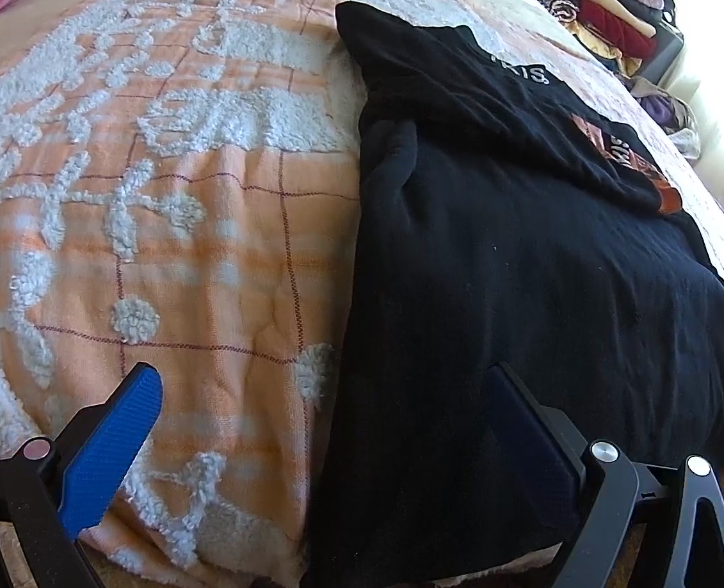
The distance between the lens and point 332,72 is 25 cm.
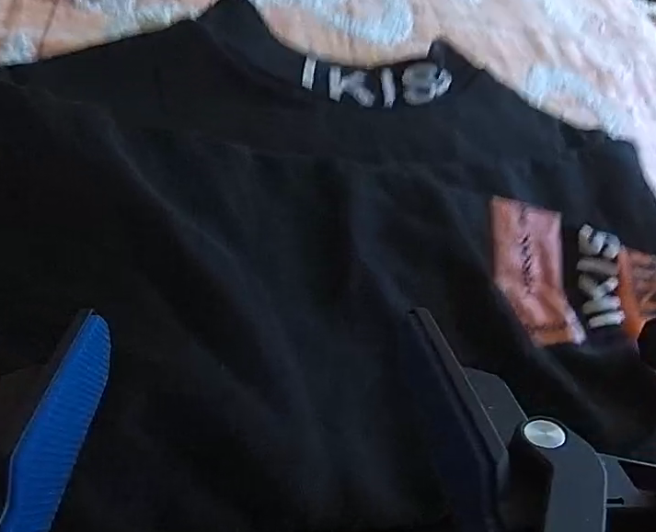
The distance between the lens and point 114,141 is 17 cm.
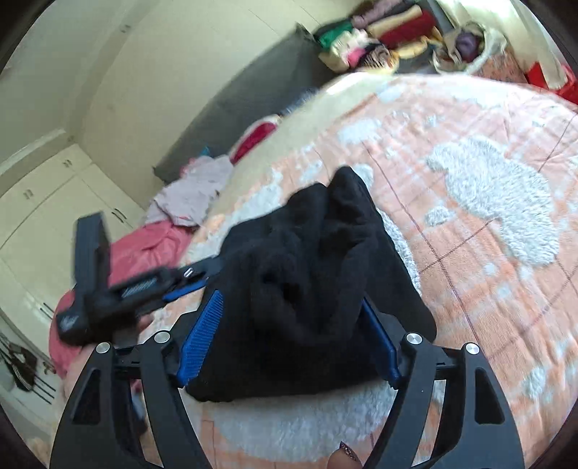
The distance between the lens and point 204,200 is 100 cm.
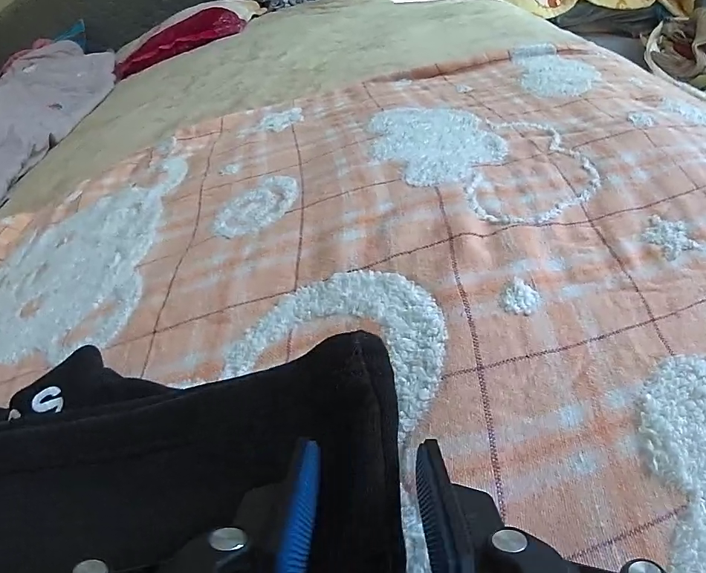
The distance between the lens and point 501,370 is 16 cm.
